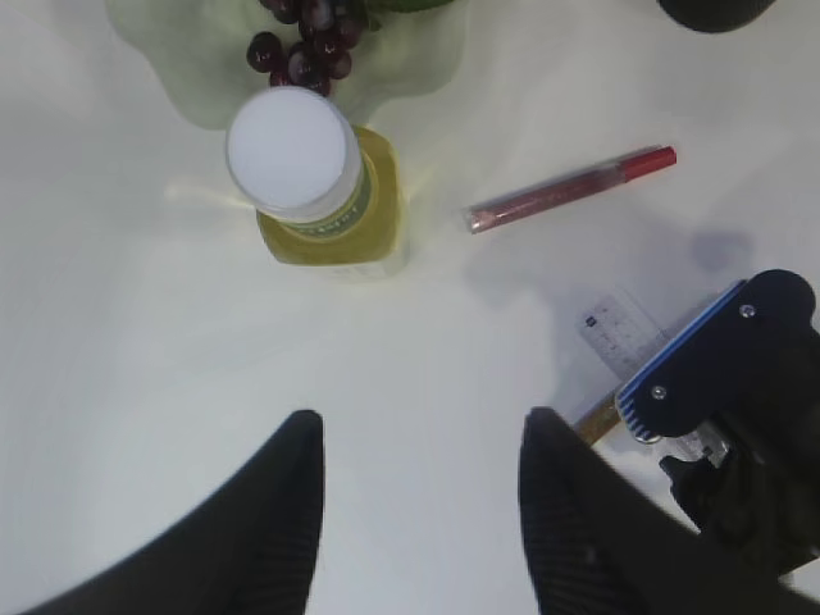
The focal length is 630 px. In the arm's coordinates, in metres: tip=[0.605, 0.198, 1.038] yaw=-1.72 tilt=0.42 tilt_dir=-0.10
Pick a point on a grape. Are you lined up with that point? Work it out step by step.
Grape: pixel (265, 57)
Spot straight below the gripper: (425, 361)
Gap right in the picture ≈ -0.094 m
Gap up in the picture ≈ 0.178 m
Picture right, in the arm's axes = (cos(yaw), sin(yaw)) = (cos(-1.72), sin(-1.72)) = (-0.149, -0.989)
Picture up, in the arm's axes = (-sin(yaw), cos(yaw)) = (0.989, -0.149)
Move = gap right * picture right + gap up * picture up = -0.094 * (-0.149, -0.989) + 0.178 * (0.989, -0.149) = (0.190, 0.066) m
Target = tip + move = (0.605, 0.198) + (0.190, 0.066) = (0.795, 0.264) m
Distance to move = sqrt(0.190^2 + 0.066^2) = 0.201 m
Lined up (within 0.02 m)? 0.201 >= 0.02, so no
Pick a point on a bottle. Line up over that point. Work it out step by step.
Bottle: pixel (317, 176)
Spot straight below the gripper: (425, 361)
Gap right in the picture ≈ -0.034 m
Gap up in the picture ≈ 0.069 m
Picture right, in the arm's axes = (cos(yaw), sin(yaw)) = (cos(-1.72), sin(-1.72)) = (-0.149, -0.989)
Picture up, in the arm's axes = (-sin(yaw), cos(yaw)) = (0.989, -0.149)
Move = gap right * picture right + gap up * picture up = -0.034 * (-0.149, -0.989) + 0.069 * (0.989, -0.149) = (0.073, 0.023) m
Target = tip + move = (0.605, 0.198) + (0.073, 0.023) = (0.678, 0.221) m
Distance to move = sqrt(0.073^2 + 0.023^2) = 0.077 m
Already lined up (within 0.02 m)? 0.077 >= 0.02, so no
